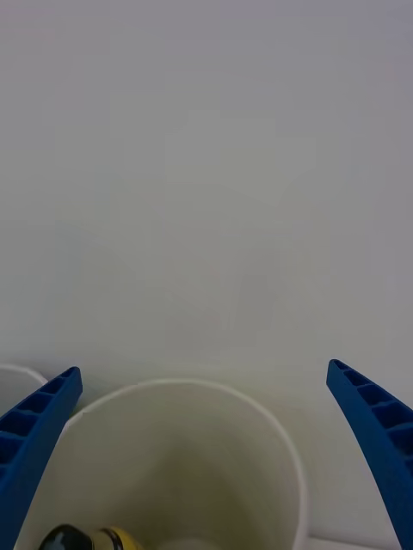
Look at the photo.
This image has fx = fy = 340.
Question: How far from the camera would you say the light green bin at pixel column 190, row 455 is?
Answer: roughly 360 millimetres

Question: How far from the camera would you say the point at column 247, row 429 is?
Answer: roughly 315 millimetres

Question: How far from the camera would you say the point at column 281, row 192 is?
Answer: roughly 286 millimetres

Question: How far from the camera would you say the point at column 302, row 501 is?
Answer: roughly 229 millimetres

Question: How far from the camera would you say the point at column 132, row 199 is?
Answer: roughly 304 millimetres

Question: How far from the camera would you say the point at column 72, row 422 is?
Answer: roughly 301 millimetres

